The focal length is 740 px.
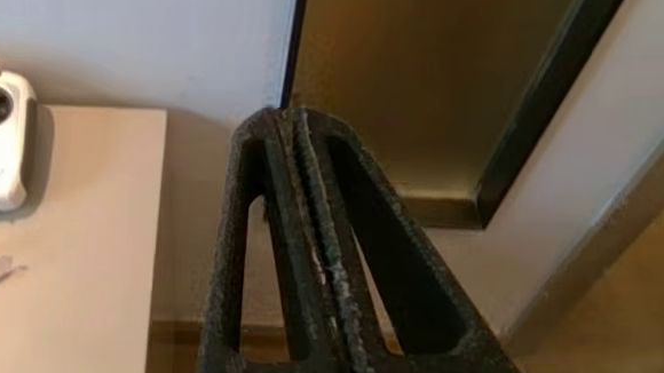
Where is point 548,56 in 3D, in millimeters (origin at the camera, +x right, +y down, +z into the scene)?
(225, -138, 830)

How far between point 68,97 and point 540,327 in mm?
945

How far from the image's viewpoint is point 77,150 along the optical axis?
0.73 m

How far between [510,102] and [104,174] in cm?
47.2

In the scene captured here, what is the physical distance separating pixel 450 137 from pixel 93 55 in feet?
1.47

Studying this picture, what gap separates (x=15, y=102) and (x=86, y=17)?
11.5 centimetres

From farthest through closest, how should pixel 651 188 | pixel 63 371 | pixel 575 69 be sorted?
pixel 651 188 > pixel 575 69 > pixel 63 371

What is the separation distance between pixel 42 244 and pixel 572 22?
0.57m

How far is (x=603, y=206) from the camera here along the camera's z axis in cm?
104.3

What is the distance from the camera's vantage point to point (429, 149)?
37.77 inches

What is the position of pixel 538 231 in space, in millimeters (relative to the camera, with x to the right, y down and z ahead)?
(283, 62, 1106)

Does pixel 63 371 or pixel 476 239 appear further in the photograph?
pixel 476 239

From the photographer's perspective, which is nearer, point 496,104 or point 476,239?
point 496,104

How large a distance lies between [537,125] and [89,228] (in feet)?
1.67

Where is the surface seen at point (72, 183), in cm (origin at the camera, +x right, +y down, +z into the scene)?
(-25.9, -0.2, 71.0)

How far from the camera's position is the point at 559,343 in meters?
1.56

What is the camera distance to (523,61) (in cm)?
83.7

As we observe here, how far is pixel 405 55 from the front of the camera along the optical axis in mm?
804

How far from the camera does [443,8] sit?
75.1cm

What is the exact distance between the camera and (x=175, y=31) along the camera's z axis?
722mm

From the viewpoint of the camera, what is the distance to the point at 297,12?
0.71m

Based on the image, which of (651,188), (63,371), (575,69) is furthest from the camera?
(651,188)
